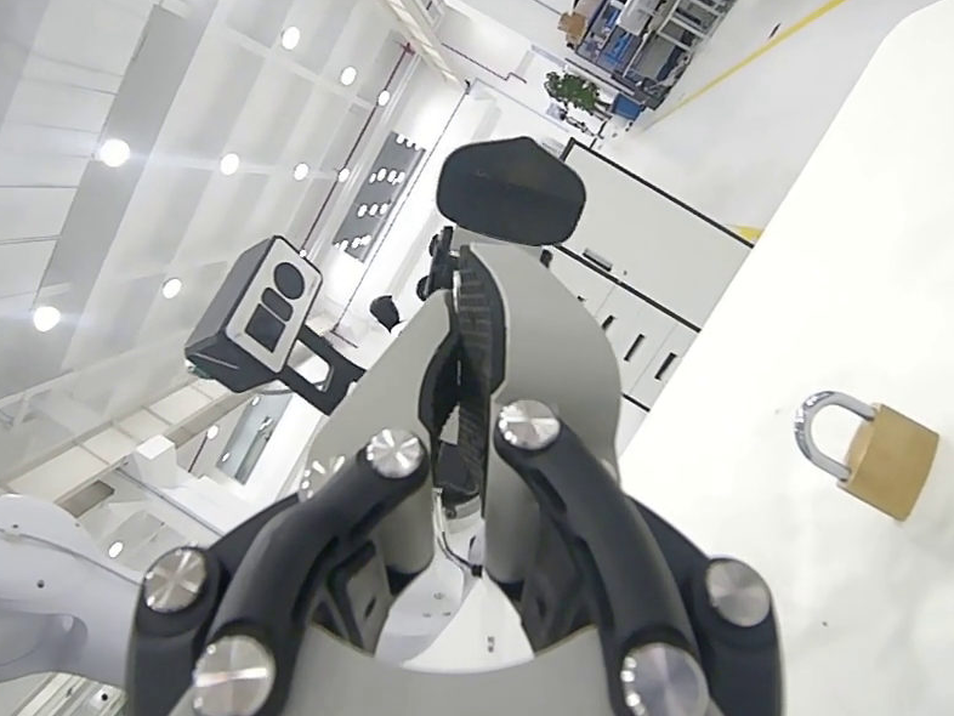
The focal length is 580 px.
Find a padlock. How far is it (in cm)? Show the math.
Position in the image: (892, 453)
Opposite edges: (840, 485), (885, 406)
Span in pixels = sqrt((885 - 840)**2 + (485 - 406)**2) = 91 px
True span ~ 4.2 cm
Depth = focal length * true span / span in pixels = 580 * 4.2 / 91 = 26.8 cm
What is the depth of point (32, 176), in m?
3.565
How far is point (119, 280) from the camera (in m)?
4.789
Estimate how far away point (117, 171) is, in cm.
421.1
